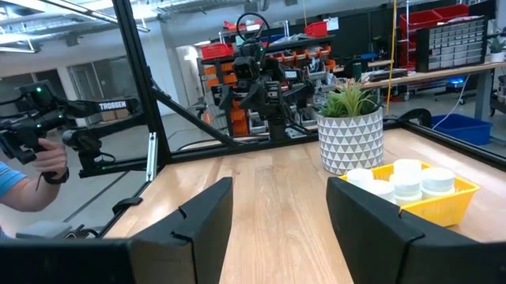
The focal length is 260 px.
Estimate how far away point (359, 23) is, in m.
4.020
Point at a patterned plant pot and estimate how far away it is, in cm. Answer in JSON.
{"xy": [350, 135], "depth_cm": 49.8}
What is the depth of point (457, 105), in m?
3.222
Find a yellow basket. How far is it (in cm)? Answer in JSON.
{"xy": [441, 210], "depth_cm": 31.7}
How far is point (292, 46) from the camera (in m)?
2.140
